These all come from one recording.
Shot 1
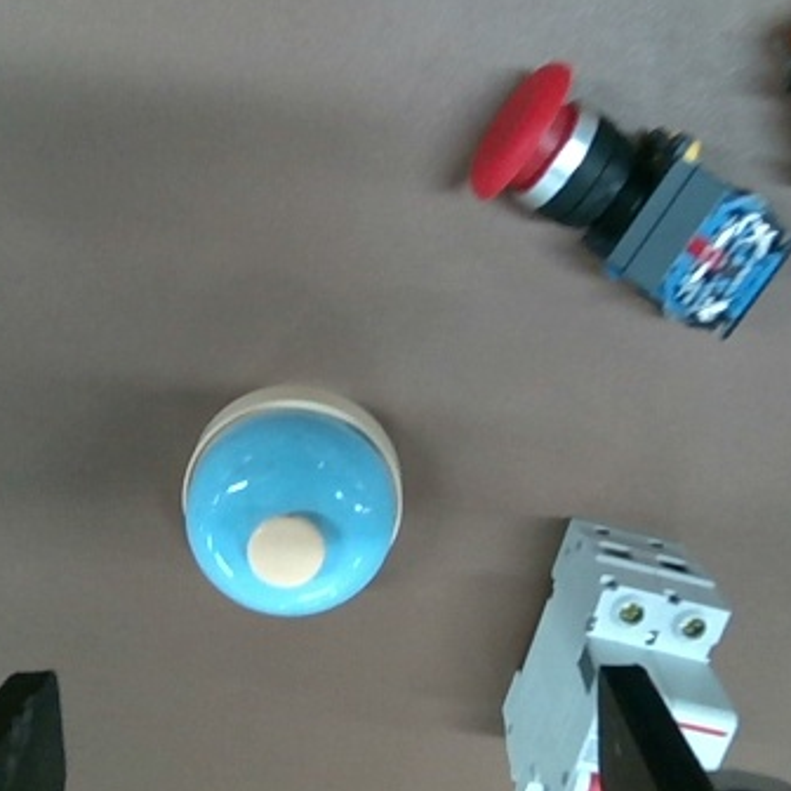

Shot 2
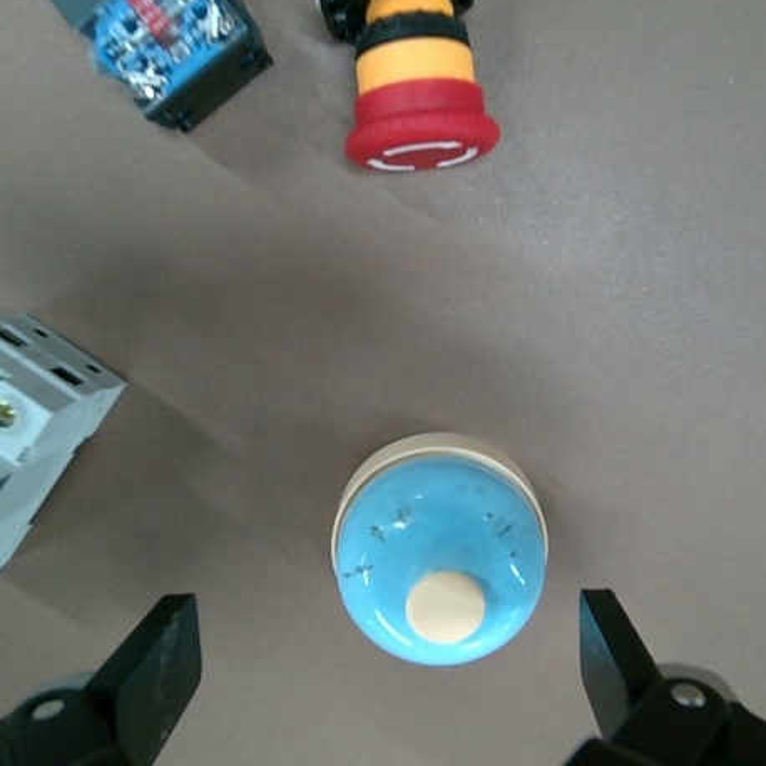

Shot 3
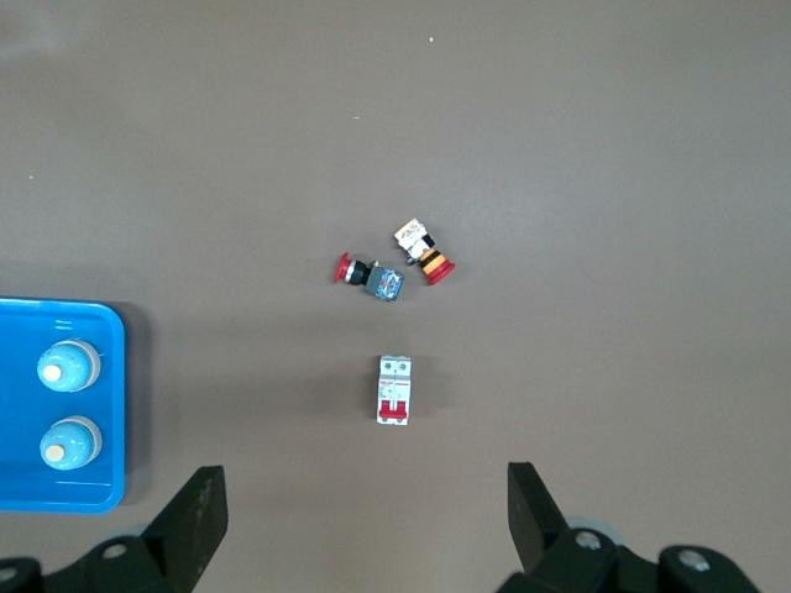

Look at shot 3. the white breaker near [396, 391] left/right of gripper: right
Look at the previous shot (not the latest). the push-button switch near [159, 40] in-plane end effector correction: left 0.05 meters; up 0.14 meters
